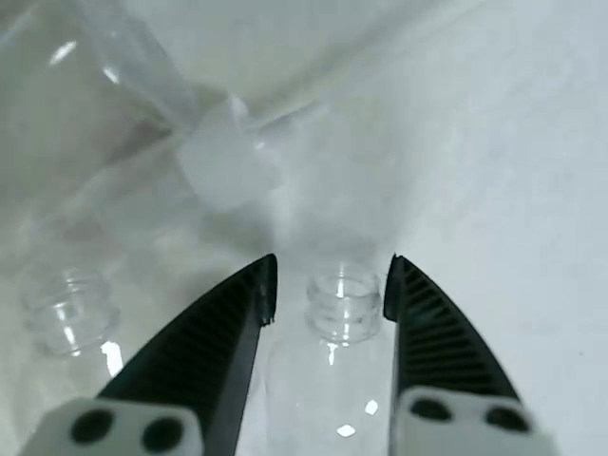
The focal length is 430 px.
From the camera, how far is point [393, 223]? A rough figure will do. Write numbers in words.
Fourteen centimetres.
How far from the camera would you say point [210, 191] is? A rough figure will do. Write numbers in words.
Twelve centimetres.
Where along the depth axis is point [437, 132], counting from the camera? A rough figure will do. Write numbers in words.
Thirteen centimetres.
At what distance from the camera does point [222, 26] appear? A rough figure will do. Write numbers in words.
Eleven centimetres.
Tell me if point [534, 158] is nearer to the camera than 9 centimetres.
Nope.
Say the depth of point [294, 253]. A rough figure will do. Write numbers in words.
Thirteen centimetres.
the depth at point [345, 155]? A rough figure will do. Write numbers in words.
Thirteen centimetres.
